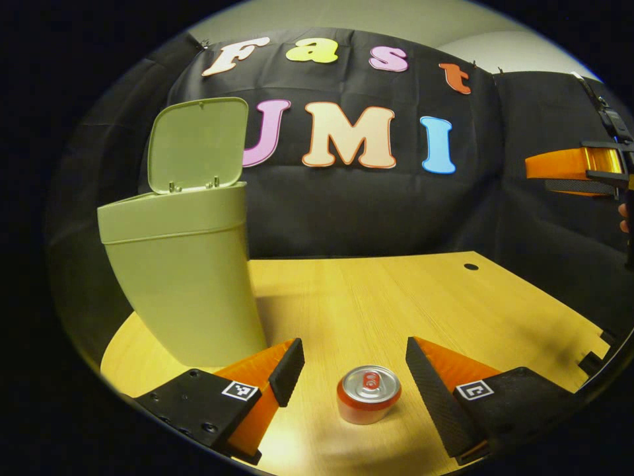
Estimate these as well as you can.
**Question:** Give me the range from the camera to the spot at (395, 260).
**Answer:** about 634 millimetres

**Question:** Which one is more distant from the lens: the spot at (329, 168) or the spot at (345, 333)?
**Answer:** the spot at (329, 168)

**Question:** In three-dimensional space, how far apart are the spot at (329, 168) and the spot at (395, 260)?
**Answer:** about 424 millimetres

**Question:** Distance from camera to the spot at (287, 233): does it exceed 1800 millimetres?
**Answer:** nope

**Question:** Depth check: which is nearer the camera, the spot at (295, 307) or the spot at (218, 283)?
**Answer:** the spot at (218, 283)

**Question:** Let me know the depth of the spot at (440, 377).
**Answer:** about 66 millimetres

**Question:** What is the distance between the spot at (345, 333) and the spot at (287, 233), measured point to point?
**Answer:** about 514 millimetres

